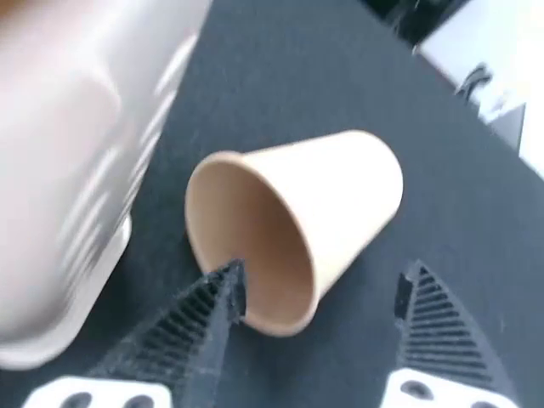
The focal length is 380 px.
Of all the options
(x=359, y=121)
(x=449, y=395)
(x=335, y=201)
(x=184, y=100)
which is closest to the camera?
(x=449, y=395)

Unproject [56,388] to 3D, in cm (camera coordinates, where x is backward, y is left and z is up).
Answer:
(-7.3, 4.0, -3.6)

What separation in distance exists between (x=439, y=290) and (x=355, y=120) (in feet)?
0.56

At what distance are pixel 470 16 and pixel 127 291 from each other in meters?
1.64

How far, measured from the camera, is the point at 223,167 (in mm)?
163

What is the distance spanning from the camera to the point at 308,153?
0.15 m

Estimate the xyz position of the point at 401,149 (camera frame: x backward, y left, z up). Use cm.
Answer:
(-27.2, -9.4, 3.5)

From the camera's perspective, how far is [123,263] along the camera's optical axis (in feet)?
0.54

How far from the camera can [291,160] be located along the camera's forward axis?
0.14 meters

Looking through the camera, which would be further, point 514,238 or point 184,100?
point 514,238

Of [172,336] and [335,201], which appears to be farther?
[335,201]

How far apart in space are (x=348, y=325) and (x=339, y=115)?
133mm

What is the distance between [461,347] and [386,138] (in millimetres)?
199

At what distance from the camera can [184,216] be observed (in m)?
0.18

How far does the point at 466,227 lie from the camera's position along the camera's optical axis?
0.904 feet

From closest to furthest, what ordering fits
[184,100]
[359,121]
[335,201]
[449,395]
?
[449,395]
[335,201]
[184,100]
[359,121]

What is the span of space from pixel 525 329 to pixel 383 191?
0.623 ft

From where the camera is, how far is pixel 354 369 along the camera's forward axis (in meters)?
0.20

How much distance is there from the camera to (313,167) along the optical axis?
144mm

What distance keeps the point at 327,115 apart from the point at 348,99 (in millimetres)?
25

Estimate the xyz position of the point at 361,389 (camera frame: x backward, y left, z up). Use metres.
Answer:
(-0.197, -0.048, -0.097)

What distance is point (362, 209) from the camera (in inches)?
6.04

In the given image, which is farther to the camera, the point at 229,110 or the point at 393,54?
the point at 393,54
